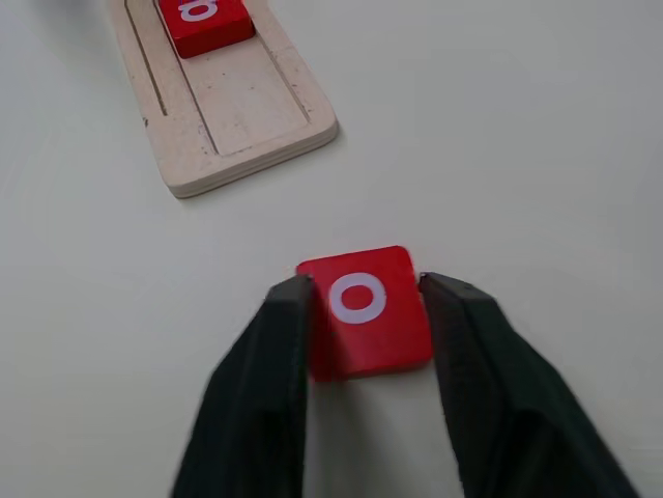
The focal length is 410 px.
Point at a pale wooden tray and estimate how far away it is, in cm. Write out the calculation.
Pixel: (231, 111)
Edge pixels: (138, 102), (296, 51)
Apparent size = √((296 − 138)² + (102 − 51)²) = 166 px
Physical size ≈ 5.7 cm
Distance from the camera = focal length × physical size / apparent size = 410 × 5.7 / 166 = 14.1 cm
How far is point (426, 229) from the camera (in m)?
0.121
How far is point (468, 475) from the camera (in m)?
0.073
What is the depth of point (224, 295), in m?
0.114
